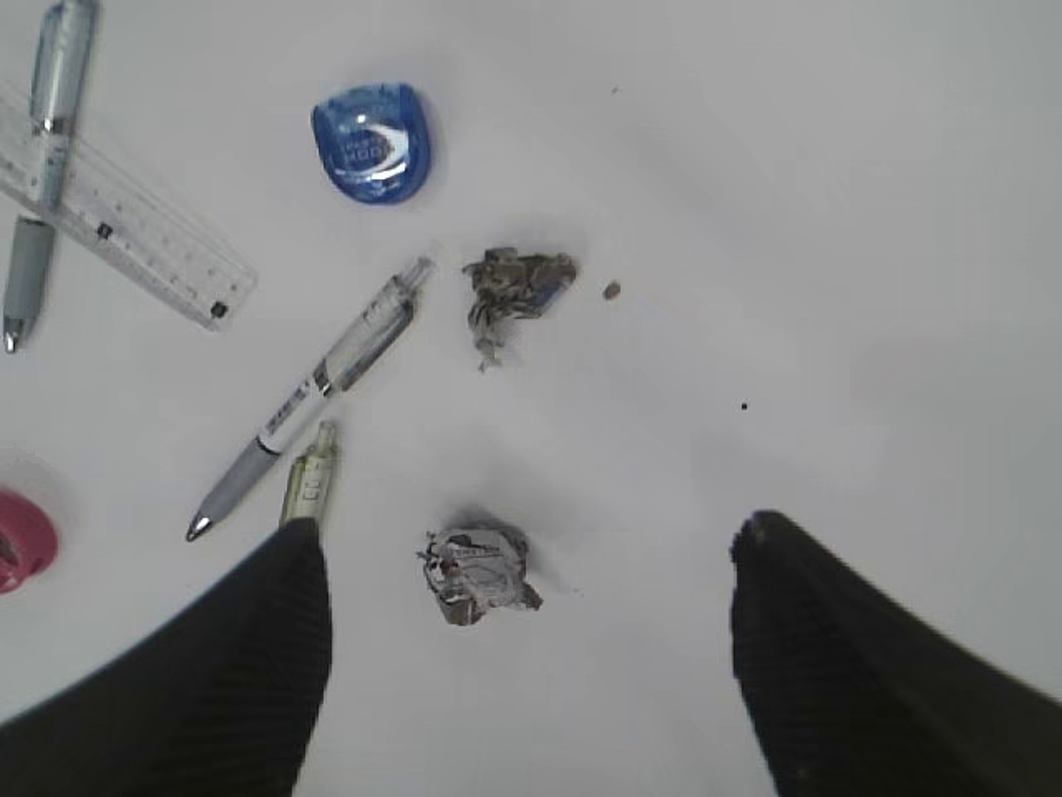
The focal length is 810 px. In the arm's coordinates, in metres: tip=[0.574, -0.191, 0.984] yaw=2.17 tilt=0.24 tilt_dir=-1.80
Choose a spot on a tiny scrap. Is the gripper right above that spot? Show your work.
Tiny scrap: at (515, 286)
Spot straight below the gripper: (599, 313)
Gap right in the image ≈ -0.028 m
Gap up in the image ≈ 0.012 m
Image right, in the arm's axes = (cos(yaw), sin(yaw)) = (cos(2.17), sin(2.17)) = (-0.564, 0.826)
Image up, in the arm's axes = (-sin(yaw), cos(yaw)) = (-0.826, -0.564)
Move = gap right × image right + gap up × image up = -0.028 × (-0.564, 0.826) + 0.012 × (-0.826, -0.564) = (0.006, -0.030) m
Goal = tip + move = (0.574, -0.191) + (0.006, -0.030) = (0.580, -0.221) m
Length of the move = √(0.006² + (-0.030)²) = 0.031 m
Lined up (within 0.02 m)? 0.031 ≥ 0.02, so no
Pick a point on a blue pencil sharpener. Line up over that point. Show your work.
Blue pencil sharpener: at (370, 128)
Spot straight below the gripper: (599, 313)
Gap right in the image ≈ -0.079 m
Gap up in the image ≈ 0.064 m
Image right, in the arm's axes = (cos(yaw), sin(yaw)) = (cos(2.17), sin(2.17)) = (-0.564, 0.826)
Image up, in the arm's axes = (-sin(yaw), cos(yaw)) = (-0.826, -0.564)
Move = gap right × image right + gap up × image up = -0.079 × (-0.564, 0.826) + 0.064 × (-0.826, -0.564) = (-0.008, -0.101) m
Goal = tip + move = (0.574, -0.191) + (-0.008, -0.101) = (0.566, -0.292) m
Length of the move = √((-0.008)² + (-0.101)²) = 0.101 m
Lined up already (within 0.02 m)? 0.101 ≥ 0.02, so no
